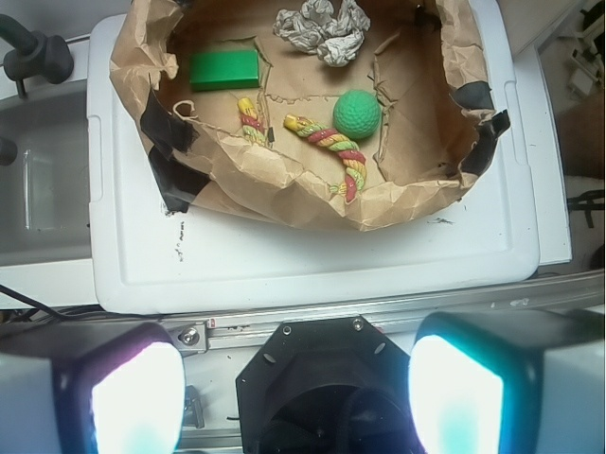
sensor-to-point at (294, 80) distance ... 29 cm
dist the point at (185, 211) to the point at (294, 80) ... 16 cm
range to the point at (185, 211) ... 30 cm
